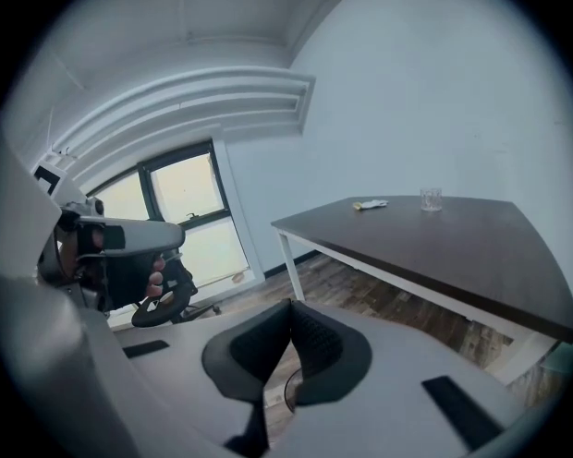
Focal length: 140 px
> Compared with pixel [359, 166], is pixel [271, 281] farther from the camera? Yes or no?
yes
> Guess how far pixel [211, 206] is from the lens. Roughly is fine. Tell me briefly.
1.9 meters from the camera.
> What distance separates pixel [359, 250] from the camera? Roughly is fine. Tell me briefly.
0.4 meters or so.
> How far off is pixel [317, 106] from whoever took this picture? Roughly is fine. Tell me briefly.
Pixel [317, 106] sits about 1.4 meters away.
